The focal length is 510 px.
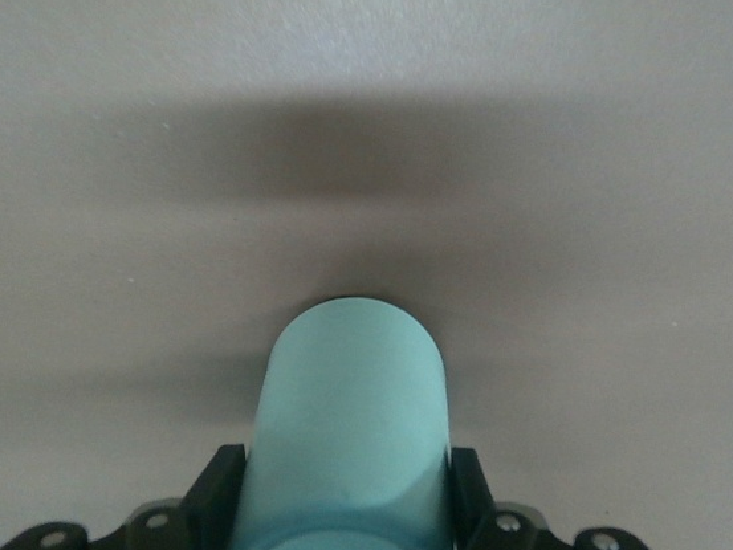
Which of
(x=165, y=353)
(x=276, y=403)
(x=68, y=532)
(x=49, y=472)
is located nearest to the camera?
(x=68, y=532)

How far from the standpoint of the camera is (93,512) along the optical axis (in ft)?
0.741

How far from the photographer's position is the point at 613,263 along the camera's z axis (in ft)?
0.585

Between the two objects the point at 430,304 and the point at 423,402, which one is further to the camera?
the point at 430,304

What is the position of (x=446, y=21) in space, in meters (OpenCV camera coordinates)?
(0.024, -0.075, 0.152)

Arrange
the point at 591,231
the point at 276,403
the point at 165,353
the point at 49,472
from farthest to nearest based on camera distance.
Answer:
the point at 49,472 → the point at 165,353 → the point at 591,231 → the point at 276,403

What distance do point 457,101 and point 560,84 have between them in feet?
0.105

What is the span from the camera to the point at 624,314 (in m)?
0.185

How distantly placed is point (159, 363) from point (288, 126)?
10.3cm

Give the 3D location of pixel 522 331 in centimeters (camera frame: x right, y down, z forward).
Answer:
(5.8, 2.1, 18.9)

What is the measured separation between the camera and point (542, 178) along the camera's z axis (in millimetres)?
168

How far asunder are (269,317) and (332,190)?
53mm

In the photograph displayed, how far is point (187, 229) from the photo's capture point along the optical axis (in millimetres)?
178

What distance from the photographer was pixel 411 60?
156 mm

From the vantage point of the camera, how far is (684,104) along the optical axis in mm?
159

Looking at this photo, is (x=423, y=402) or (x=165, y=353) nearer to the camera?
(x=423, y=402)

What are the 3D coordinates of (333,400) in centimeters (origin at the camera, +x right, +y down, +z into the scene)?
(-0.9, 3.5, 14.2)

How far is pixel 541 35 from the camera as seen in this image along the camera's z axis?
0.153 metres

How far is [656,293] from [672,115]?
62mm

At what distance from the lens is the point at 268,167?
0.170 metres

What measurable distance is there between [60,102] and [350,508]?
0.489 feet

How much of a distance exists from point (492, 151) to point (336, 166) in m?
0.051

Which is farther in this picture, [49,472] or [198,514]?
[49,472]
